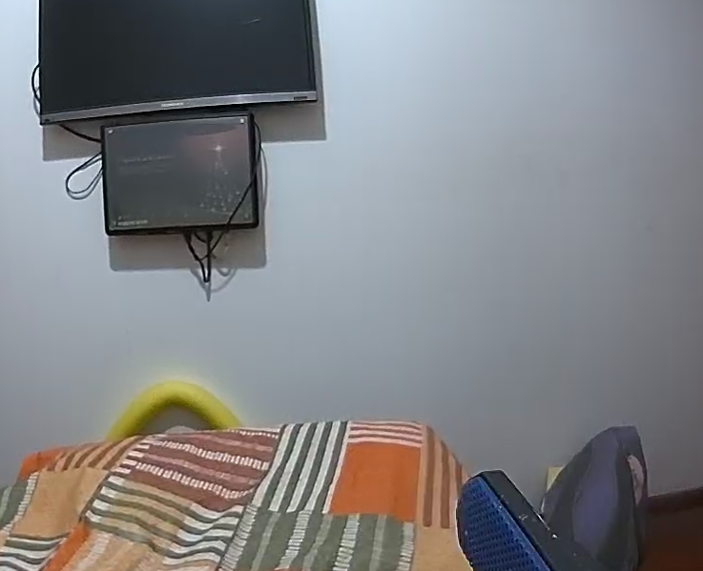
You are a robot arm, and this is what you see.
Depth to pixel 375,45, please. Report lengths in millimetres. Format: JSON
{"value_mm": 1491}
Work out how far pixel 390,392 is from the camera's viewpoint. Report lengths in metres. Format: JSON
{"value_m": 1.586}
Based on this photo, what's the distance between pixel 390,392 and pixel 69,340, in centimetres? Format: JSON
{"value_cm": 89.5}
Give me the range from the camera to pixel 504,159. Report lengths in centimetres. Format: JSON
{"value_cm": 155.8}
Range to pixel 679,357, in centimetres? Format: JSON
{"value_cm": 169.0}
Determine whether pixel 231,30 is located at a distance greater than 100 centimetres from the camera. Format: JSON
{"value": true}
